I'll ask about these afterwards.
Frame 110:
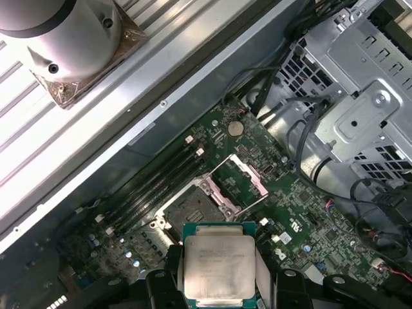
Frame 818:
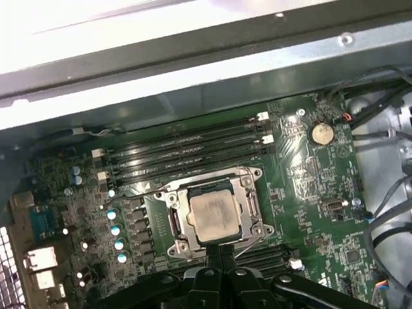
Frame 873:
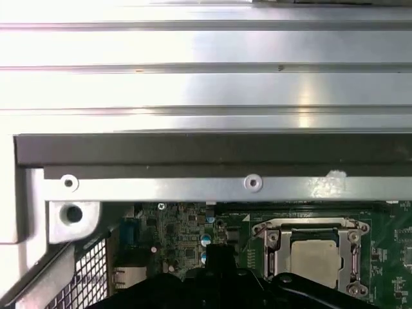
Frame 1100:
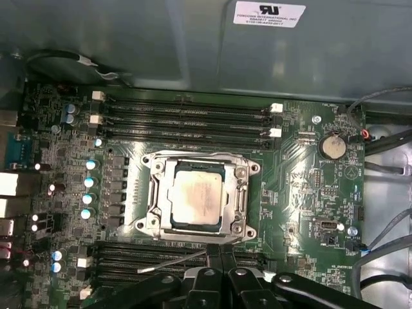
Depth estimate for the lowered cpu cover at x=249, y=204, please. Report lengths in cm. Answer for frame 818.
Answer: about 23.4 cm
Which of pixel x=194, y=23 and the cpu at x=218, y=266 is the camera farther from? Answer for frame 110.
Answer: pixel x=194, y=23
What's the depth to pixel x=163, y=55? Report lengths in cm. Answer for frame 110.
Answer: about 36.7 cm
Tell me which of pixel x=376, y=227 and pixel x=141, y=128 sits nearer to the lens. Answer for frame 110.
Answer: pixel x=141, y=128
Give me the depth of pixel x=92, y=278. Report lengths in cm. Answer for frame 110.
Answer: about 31.9 cm
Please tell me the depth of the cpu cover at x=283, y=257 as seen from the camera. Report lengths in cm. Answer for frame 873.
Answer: about 21.5 cm
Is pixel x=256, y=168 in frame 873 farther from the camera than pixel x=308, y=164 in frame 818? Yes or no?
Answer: no
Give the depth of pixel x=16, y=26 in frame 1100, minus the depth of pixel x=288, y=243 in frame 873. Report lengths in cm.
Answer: -7.1 cm
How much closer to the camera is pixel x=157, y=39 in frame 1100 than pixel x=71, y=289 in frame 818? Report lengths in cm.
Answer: 8.6 cm
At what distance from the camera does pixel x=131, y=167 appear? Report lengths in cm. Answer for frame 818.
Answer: about 23.5 cm
